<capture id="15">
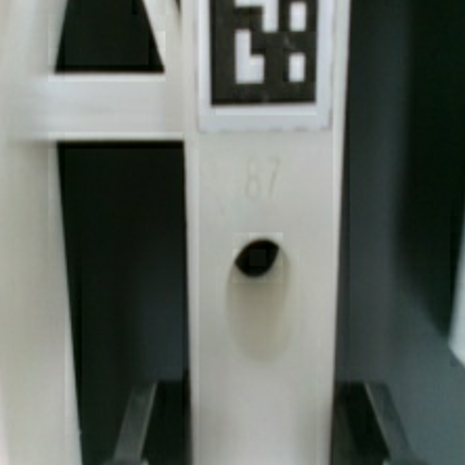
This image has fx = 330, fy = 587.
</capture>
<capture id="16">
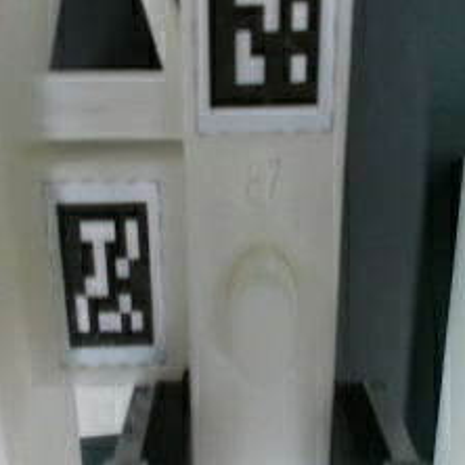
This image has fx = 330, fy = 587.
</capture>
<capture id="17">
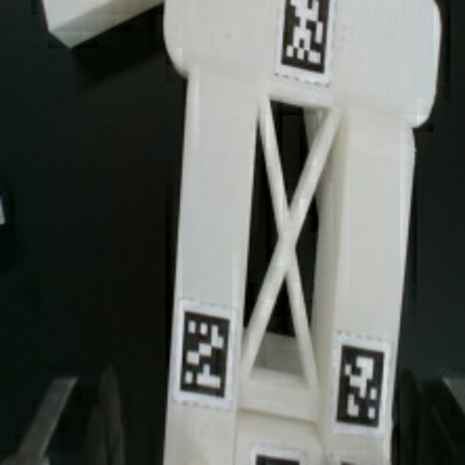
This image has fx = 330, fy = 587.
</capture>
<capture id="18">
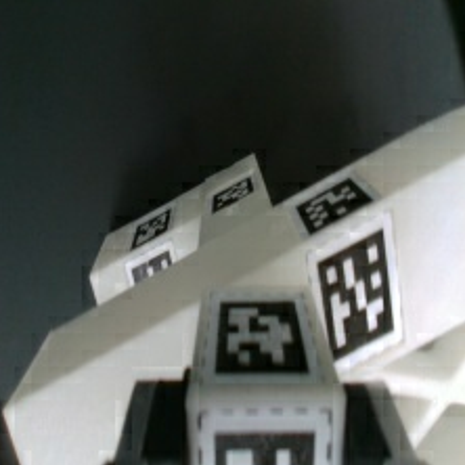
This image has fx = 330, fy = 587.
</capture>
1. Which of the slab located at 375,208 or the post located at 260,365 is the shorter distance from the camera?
post
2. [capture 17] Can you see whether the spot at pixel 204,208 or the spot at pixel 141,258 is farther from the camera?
spot at pixel 141,258
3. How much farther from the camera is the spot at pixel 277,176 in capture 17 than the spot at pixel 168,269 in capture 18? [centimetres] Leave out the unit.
2.7
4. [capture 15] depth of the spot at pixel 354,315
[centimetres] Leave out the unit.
12.1
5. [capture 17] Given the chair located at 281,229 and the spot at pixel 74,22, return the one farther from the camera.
spot at pixel 74,22
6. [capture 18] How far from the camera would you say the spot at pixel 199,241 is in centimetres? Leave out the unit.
13.6
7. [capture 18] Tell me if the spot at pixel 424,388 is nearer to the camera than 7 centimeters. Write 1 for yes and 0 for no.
0
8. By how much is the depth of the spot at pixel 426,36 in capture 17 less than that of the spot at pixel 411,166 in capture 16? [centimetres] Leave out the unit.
2.7
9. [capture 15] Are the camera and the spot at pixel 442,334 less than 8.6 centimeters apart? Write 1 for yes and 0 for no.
0
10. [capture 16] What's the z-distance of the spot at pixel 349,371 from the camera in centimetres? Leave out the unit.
19.4
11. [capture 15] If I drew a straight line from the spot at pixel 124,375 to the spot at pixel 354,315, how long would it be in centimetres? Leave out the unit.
8.6
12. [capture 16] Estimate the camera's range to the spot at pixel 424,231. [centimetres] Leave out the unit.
17.9
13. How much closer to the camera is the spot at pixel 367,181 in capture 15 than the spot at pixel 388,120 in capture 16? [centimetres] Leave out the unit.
5.5
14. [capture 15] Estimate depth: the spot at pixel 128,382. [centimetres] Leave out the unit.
12.4
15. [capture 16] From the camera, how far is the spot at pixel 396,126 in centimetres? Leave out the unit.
17.0
